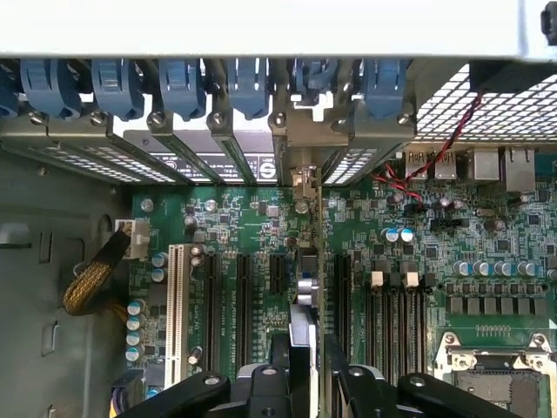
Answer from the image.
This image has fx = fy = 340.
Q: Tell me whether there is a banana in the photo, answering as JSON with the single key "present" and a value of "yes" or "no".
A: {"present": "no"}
Q: Estimate depth: the point at (x=364, y=133). [m] Round it.
A: 0.11 m
Q: What depth would a depth sensor at the camera report for the large green motherboard located at (x=487, y=261) (m)? Round it.
A: 0.22 m
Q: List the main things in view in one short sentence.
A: In view are a green circuit board, expansion slots, blue plastic clips, metal slot covers, a bundled cable, red wires and a black gripper.
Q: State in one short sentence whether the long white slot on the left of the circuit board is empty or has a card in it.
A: The long white slot is empty.
Q: The large green motherboard located at (x=487, y=261) is how far from the point at (x=526, y=345) (m)? Round it.
A: 0.06 m
Q: Compute the depth of the point at (x=40, y=41) in camera coordinates. [m] Round it.
A: 0.07 m
